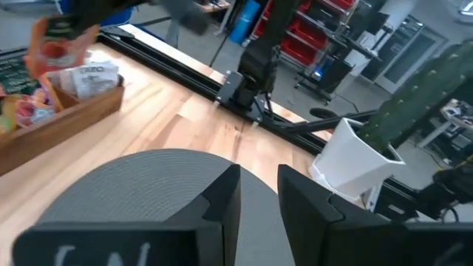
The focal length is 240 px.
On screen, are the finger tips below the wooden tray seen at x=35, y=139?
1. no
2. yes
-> 2. yes
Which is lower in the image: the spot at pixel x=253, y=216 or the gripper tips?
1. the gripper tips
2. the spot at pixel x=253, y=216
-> 2. the spot at pixel x=253, y=216
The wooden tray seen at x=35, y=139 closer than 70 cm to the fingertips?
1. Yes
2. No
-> 1. Yes
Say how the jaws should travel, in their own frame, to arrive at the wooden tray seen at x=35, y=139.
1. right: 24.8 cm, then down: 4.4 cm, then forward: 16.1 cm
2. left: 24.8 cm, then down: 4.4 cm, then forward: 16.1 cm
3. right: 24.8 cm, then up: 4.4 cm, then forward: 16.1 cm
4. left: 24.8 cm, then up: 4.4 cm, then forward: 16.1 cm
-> 2. left: 24.8 cm, then down: 4.4 cm, then forward: 16.1 cm
